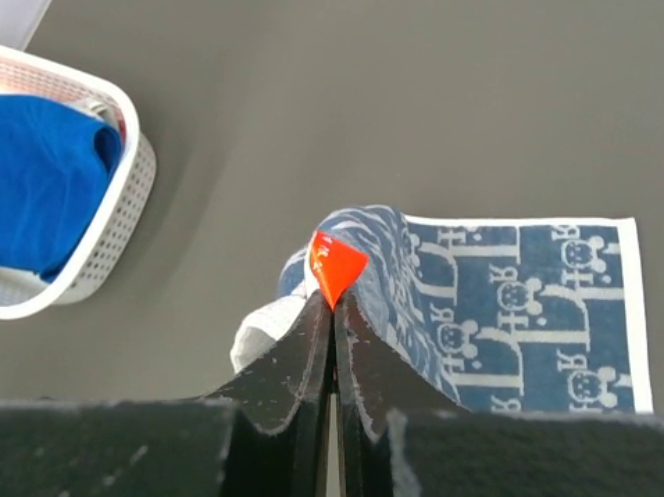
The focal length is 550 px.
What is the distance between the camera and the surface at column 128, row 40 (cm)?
About 63.3 centimetres
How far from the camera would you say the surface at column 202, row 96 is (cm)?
About 59.4 centimetres
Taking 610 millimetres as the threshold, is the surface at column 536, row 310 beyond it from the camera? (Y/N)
N
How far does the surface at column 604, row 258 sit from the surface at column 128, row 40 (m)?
About 0.566 metres
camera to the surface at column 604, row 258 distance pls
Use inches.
About 18.4 inches
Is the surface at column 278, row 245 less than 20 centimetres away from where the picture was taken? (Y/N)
N
